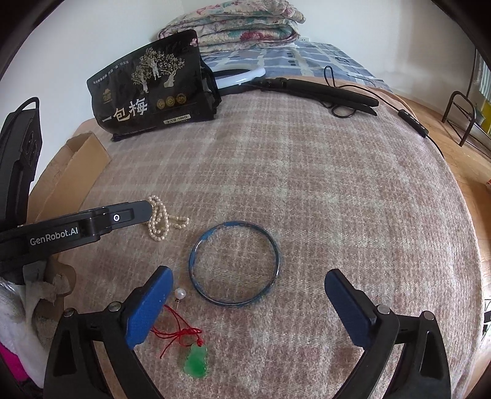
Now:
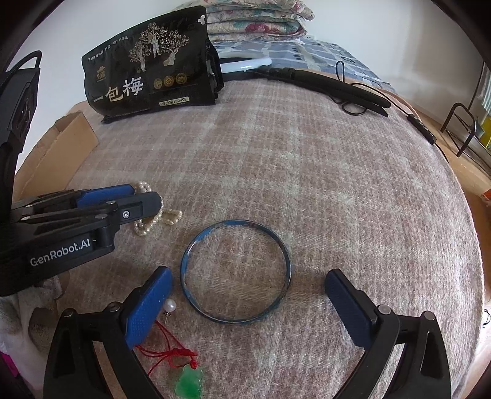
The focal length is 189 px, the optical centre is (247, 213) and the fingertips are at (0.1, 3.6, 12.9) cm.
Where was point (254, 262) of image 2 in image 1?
[249, 255]
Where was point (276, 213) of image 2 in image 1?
[267, 214]
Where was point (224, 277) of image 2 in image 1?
[224, 268]
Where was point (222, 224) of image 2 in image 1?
[222, 226]
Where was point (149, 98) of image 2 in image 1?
[154, 117]
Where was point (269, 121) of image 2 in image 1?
[262, 132]
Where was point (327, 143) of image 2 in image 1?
[315, 148]
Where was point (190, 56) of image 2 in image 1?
[187, 78]
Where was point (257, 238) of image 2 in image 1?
[251, 236]
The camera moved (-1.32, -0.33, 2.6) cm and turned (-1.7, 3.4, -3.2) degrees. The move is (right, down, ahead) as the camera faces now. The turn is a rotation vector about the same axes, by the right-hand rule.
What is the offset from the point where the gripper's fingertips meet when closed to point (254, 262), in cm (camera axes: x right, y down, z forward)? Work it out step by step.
Same point in image 1: (249, 255)
Lens distortion: small
Without the rotation = (249, 255) rotated by (1.7, -3.4, 3.2) degrees = (236, 249)
Shift in x = 236 − 254 = -18 px
Pixels from centre = 236 − 247 = -11 px
Depth = (focal length × move right − pixels from centre × move ahead) / shift = (189 × (-1.32) − (-11) × 2.6) / (-18) = (-249.48 − (-28.6)) / (-18) = -220.88 / (-18) = 12.3 cm
Right of the camera = (x − centre x) × depth / focal length = (254 − 247) × 12.3 / 189 = 0.5 cm
Down from the camera = (y − centre y) × depth / focal length = (262 − 213) × 12.3 / 189 = 3.2 cm
Offset = (right, down, depth) − fingertips = (0.5, 3.2, 12.3) − (0.1, 3.6, 12.9) = (0.4, -0.4, -0.6) cm
Would closing now pinch that exact spot? yes
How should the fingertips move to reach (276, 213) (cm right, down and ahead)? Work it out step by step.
Same point in image 1: (267, 214)
Lens distortion: small
Without the rotation = (267, 214) rotated by (1.7, -3.4, 3.2) degrees = (256, 209)
Shift in x = 256 − 276 = -20 px
Pixels from centre = 256 − 247 = 9 px
Depth = (focal length × move right − pixels from centre × move ahead) / shift = (189 × (-1.32) − 9 × 2.6) / (-20) = (-249.48 − 23.4) / (-20) = -272.88 / (-20) = 13.6 cm
Right of the camera = (x − centre x) × depth / focal length = (276 − 247) × 13.6 / 189 = 2.1 cm
Down from the camera = (y − centre y) × depth / focal length = (213 − 213) × 13.6 / 189 = 0.0 cm
Offset = (right, down, depth) − fingertips = (2.1, 0.0, 13.6) − (0.1, 3.6, 12.9) = (2.0, -3.6, 0.7) cm
Would closing now pinch that exact spot? no
